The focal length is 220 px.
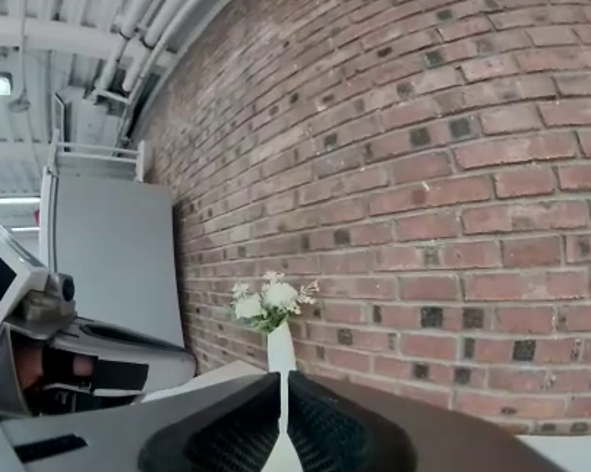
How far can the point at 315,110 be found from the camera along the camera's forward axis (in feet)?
1.794

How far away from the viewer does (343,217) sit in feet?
1.617

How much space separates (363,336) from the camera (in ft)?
1.470

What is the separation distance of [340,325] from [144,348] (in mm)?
443

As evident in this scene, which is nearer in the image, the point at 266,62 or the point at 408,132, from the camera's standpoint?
the point at 408,132

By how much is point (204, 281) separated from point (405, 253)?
767mm

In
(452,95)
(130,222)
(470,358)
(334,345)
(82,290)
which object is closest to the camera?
(470,358)

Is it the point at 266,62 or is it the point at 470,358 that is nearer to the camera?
the point at 470,358

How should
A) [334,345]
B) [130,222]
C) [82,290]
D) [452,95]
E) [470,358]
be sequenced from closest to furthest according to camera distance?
[470,358], [452,95], [334,345], [82,290], [130,222]

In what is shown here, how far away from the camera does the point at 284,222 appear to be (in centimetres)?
60.0

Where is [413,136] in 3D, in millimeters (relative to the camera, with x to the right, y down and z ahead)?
(233, -202, 402)

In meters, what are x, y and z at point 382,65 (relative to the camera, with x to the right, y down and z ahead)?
(0.199, -0.397, 0.434)

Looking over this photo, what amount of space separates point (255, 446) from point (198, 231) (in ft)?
3.034

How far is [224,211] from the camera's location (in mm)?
777

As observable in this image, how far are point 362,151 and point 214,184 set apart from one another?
1.902ft

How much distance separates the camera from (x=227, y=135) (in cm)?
78.5

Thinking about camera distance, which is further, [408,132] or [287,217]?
[287,217]

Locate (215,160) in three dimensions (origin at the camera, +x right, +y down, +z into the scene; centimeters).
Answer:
(-31.0, -30.4, 82.8)

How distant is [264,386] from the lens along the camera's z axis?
0.084m

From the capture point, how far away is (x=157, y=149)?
4.242 feet

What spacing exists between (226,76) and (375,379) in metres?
1.172

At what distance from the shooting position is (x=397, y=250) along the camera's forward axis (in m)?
0.418

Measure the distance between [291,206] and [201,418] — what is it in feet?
1.803
